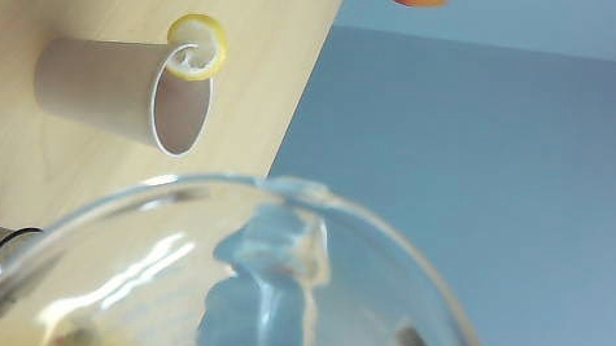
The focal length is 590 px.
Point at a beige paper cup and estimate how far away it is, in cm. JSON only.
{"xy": [114, 87], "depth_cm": 35.2}
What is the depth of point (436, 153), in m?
2.154
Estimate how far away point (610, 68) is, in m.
2.362
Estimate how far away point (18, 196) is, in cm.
38.5
